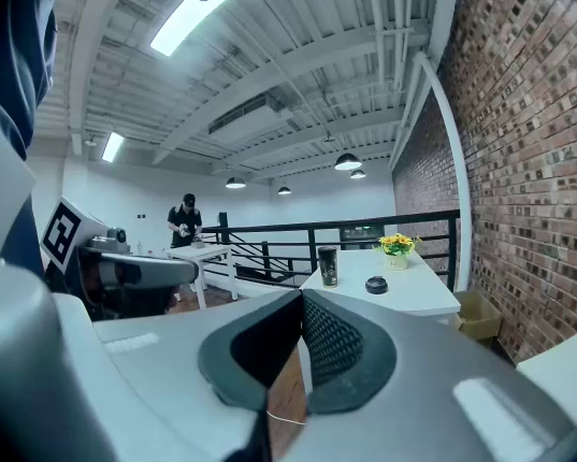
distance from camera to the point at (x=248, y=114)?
1949 millimetres
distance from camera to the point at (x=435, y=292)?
413 millimetres
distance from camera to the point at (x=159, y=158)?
2899 millimetres
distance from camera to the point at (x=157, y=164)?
3255 millimetres
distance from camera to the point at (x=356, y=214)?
5447 millimetres
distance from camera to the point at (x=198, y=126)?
2049 millimetres
